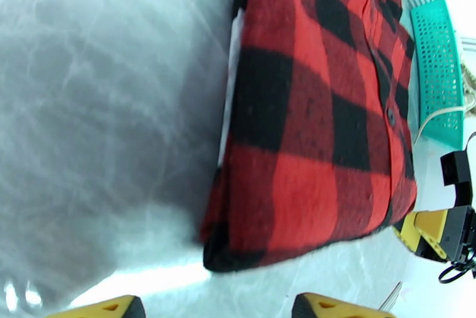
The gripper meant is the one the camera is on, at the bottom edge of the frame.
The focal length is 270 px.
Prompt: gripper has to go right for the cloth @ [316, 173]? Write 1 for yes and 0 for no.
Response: 1

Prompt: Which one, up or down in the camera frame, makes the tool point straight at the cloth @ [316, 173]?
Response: Up

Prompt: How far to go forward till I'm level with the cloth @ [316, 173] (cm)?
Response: 3.9 centimeters

